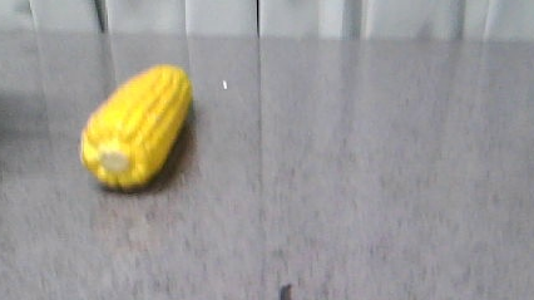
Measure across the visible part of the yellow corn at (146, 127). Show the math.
Physical size: about 5.0 cm
Endpoints: (101, 105), (173, 141)
Size in the image = sqrt((173 - 101)^2 + (141 - 105)^2) = 80 px
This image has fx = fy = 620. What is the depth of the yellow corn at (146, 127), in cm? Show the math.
Depth = focal length * physical size / size in the image = 620 * 5.0 / 80 = 38.8 cm
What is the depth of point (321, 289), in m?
0.292
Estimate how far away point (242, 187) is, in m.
0.388
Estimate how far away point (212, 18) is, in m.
0.758
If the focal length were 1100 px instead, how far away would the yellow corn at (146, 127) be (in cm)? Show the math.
Depth = focal length * physical size / size in the image = 1100 * 5.0 / 80 = 68.8 cm
